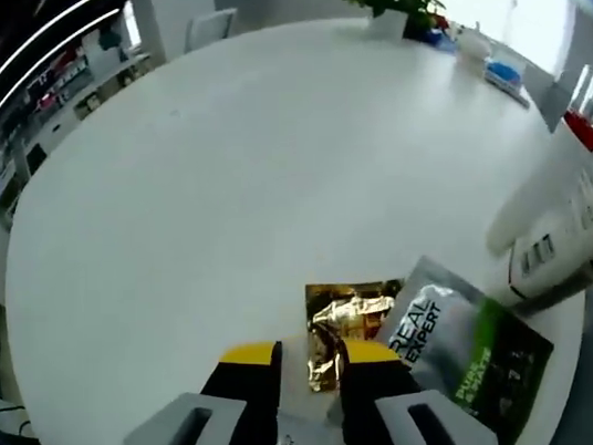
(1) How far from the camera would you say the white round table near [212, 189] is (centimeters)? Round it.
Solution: 19 cm.
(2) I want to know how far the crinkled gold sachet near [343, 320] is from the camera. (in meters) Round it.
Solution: 0.13 m.
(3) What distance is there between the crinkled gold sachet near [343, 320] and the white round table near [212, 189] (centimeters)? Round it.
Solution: 15 cm.
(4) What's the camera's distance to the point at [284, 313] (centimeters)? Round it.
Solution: 13 cm.
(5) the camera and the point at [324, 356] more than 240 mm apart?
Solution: No.
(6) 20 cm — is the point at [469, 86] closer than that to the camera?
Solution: No.
